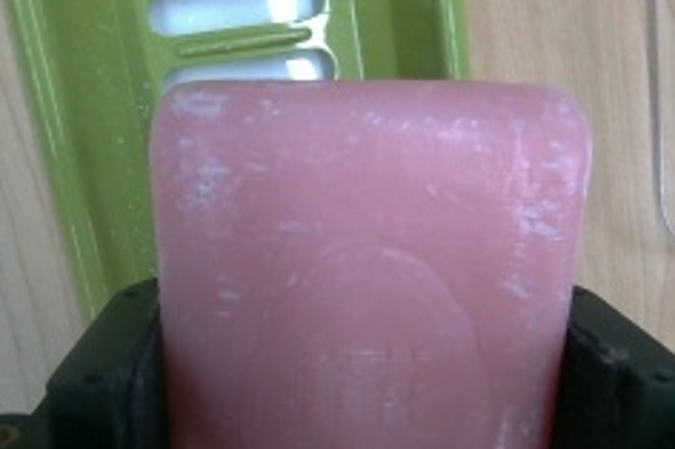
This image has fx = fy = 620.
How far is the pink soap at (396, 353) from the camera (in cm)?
7.5
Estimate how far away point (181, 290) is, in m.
0.07
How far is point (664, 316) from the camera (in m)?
0.20
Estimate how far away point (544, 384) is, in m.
0.08
